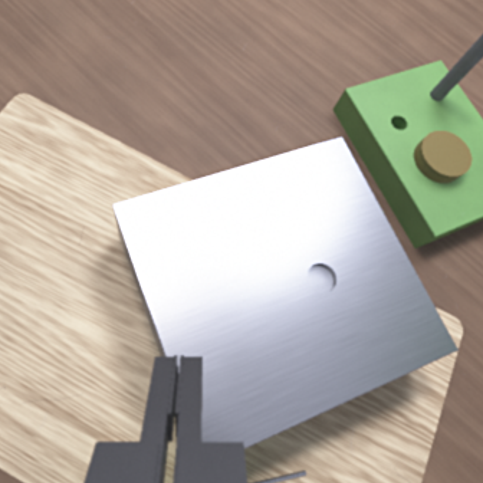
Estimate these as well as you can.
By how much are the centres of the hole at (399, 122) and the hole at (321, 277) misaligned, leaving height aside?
15.1 cm
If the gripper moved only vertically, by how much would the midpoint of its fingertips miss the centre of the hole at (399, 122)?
24.6 cm
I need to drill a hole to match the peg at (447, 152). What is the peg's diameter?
3.7 cm
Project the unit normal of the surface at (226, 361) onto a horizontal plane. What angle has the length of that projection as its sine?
0°
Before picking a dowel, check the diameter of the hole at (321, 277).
1.8 cm
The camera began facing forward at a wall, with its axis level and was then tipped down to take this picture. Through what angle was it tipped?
67°
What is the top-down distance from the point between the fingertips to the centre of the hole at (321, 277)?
10.0 cm
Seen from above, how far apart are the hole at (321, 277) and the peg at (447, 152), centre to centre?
14.3 cm
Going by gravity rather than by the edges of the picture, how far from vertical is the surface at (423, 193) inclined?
90°
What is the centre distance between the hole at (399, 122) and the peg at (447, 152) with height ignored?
3.9 cm
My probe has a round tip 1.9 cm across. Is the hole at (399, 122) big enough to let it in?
no
